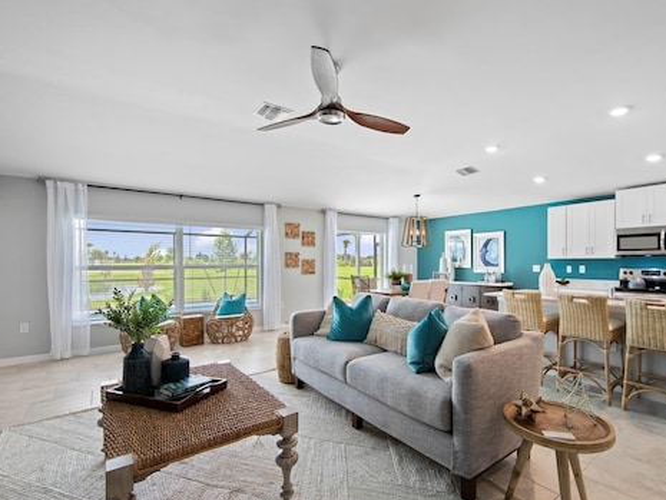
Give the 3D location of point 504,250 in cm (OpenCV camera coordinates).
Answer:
(341, 2, 658)

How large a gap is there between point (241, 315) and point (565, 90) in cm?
487

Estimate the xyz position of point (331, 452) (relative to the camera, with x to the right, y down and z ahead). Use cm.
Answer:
(0, 132, 220)

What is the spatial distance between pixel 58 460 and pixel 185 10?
2672 millimetres

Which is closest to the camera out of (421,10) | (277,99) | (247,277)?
(421,10)

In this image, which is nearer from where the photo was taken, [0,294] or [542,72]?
[542,72]

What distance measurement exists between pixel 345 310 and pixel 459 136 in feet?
6.23

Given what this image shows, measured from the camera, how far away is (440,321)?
7.63 ft

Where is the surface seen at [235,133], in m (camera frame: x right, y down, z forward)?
(-0.86, -1.04, 3.38)

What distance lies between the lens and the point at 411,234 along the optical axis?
5574 mm

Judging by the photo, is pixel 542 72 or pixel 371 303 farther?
pixel 371 303

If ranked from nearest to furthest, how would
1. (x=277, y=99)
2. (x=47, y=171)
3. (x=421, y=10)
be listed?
(x=421, y=10) → (x=277, y=99) → (x=47, y=171)

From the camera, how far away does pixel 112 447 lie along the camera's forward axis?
1495 millimetres

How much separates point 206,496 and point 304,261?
5.22 metres

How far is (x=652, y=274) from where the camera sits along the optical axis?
15.0 ft

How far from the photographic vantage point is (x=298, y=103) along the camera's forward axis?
2672 millimetres

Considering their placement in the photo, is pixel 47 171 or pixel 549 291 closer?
pixel 549 291

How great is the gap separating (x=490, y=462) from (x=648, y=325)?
1896 mm

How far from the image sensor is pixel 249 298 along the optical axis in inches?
254

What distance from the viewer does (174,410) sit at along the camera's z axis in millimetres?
1806

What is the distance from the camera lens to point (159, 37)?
198 cm

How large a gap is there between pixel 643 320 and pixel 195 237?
230 inches

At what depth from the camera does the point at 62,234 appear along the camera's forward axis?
4880 millimetres
